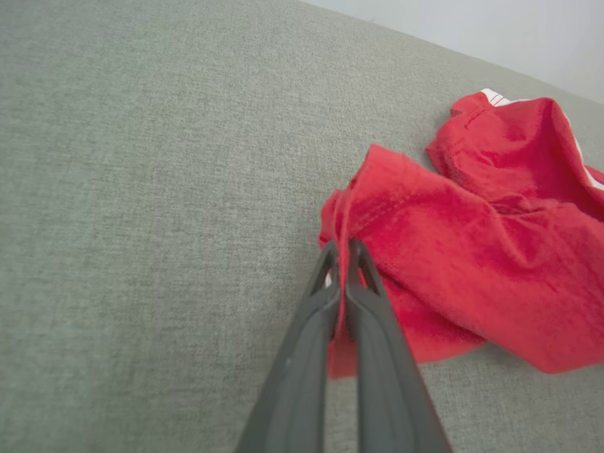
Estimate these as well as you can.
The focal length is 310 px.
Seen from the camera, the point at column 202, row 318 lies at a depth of 10.9 cm.
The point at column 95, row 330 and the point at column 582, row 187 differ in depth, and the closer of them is the point at column 95, row 330.
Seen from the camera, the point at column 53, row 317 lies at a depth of 10.1 cm.
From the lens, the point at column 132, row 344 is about 10.2 cm away.
